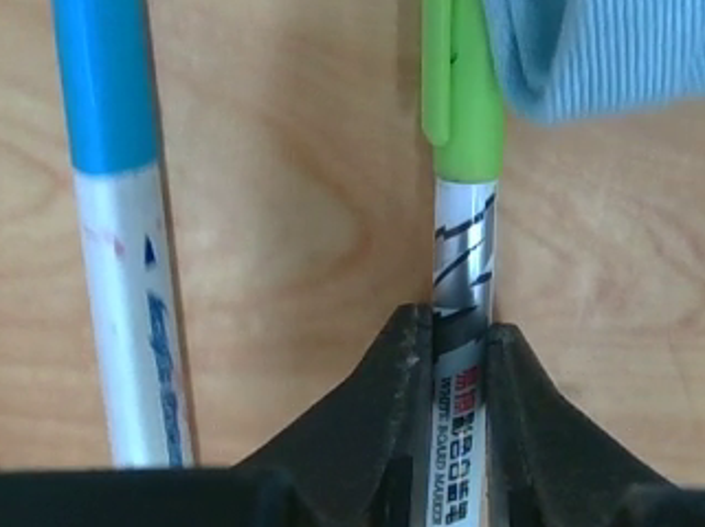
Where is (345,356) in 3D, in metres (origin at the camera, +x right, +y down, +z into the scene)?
(-0.001, 0.016, 0.154)

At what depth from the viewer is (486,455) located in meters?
0.150

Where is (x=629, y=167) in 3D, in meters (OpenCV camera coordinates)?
(0.048, -0.016, 0.143)

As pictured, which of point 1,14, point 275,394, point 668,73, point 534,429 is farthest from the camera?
point 275,394

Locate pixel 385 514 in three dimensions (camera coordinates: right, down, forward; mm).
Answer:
(3, 21, 73)

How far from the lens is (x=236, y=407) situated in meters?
0.157

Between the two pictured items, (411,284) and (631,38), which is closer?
(631,38)

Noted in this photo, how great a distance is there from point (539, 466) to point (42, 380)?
0.101 meters

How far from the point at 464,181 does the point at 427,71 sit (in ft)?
0.058

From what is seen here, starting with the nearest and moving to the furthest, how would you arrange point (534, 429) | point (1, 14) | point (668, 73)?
point (534, 429), point (668, 73), point (1, 14)

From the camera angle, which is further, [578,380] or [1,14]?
[578,380]

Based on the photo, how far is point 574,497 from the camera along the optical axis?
0.073 metres

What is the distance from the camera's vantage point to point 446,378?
0.143m

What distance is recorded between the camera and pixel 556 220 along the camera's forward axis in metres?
0.146

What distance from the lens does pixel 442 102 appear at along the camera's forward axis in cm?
12.5

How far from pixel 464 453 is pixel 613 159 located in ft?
0.186

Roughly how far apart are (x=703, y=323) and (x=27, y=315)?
0.119m

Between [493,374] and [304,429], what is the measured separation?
0.105ft

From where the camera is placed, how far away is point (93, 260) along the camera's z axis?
137 mm

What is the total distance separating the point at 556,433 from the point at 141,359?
0.248ft

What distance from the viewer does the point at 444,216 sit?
134 millimetres

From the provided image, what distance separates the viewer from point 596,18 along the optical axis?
10.7 centimetres
